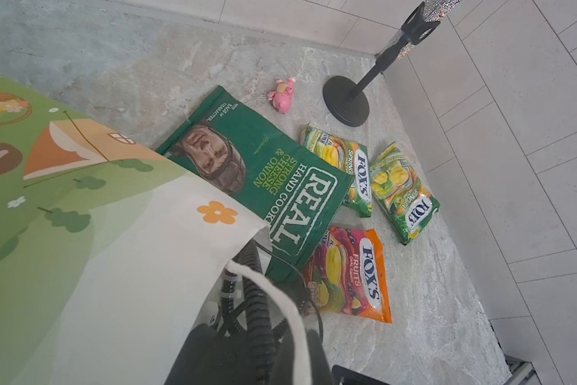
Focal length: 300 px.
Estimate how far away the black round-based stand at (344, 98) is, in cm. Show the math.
Real span ≈ 11.6 cm
Edge pixels: (328, 79), (363, 122)
Span in the image = √((363 - 328)² + (122 - 79)²) = 55 px
Distance from the camera = focal length × real span / span in the image = 300 × 11.6 / 55 = 63.3 cm
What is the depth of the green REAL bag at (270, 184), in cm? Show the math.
Real span ≈ 25.4 cm
Edge pixels: (182, 124), (328, 225)
Span in the image = √((328 - 182)² + (225 - 124)²) = 178 px
Distance from the camera = focal length × real span / span in the image = 300 × 25.4 / 178 = 42.8 cm
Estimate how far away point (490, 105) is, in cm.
63.8
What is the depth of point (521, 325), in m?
0.616
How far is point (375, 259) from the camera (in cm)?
48.6
